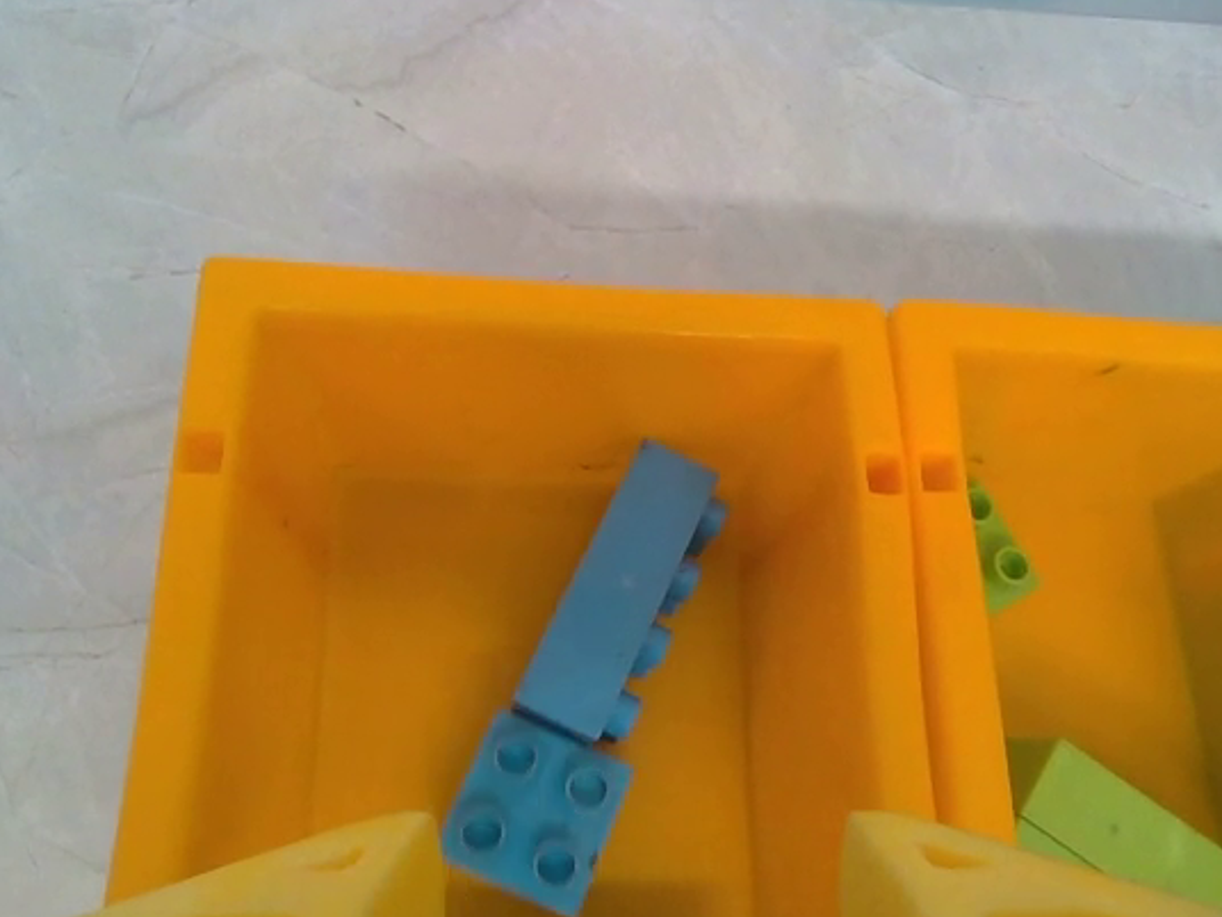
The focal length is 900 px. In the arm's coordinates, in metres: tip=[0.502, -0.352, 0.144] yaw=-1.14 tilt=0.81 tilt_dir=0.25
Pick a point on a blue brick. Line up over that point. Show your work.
Blue brick: at (534, 813)
Going straight down, the gripper lands at: (556, 851)
Gap right in the picture ≈ -0.004 m
Gap up in the picture ≈ 0.007 m
Picture right, in the arm's axes = (cos(yaw), sin(yaw)) = (cos(-1.14), sin(-1.14)) = (0.418, -0.909)
Picture up, in the arm's axes = (-sin(yaw), cos(yaw)) = (0.909, 0.418)
Move = gap right * picture right + gap up * picture up = -0.004 * (0.418, -0.909) + 0.007 * (0.909, 0.418) = (0.005, 0.007) m
New position = tip + move = (0.502, -0.352) + (0.005, 0.007) = (0.507, -0.345) m
Distance to move = sqrt(0.005^2 + 0.007^2) = 0.009 m
Lined up already (within 0.02 m)? 0.009 < 0.02, so yes
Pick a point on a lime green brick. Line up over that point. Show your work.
Lime green brick: at (1081, 808)
Going straight down, the gripper lands at: (556, 851)
Gap right in the picture ≈ 0.107 m
Gap up in the picture ≈ 0.007 m
Picture right, in the arm's axes = (cos(yaw), sin(yaw)) = (cos(-1.14), sin(-1.14)) = (0.418, -0.909)
Picture up, in the arm's axes = (-sin(yaw), cos(yaw)) = (0.909, 0.418)
Move = gap right * picture right + gap up * picture up = 0.107 * (0.418, -0.909) + 0.007 * (0.909, 0.418) = (0.051, -0.094) m
New position = tip + move = (0.502, -0.352) + (0.051, -0.094) = (0.553, -0.446) m
Distance to move = sqrt(0.051^2 + (-0.094)^2) = 0.107 m
Lined up already (within 0.02 m)? 0.107 >= 0.02, so no
